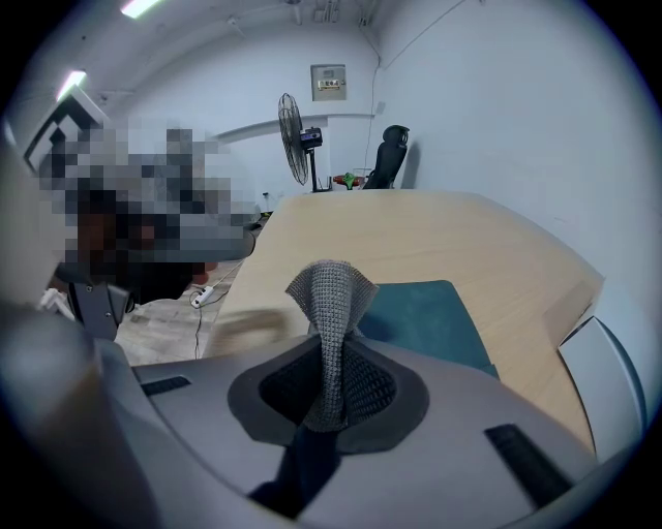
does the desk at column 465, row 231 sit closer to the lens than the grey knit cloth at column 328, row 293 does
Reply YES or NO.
NO
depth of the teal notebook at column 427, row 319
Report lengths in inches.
4.5
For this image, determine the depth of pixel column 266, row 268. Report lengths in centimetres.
22.2
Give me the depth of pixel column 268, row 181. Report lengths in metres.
2.268
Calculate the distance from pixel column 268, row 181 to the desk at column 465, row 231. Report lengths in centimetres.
264.6
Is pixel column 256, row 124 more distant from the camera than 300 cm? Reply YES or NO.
NO
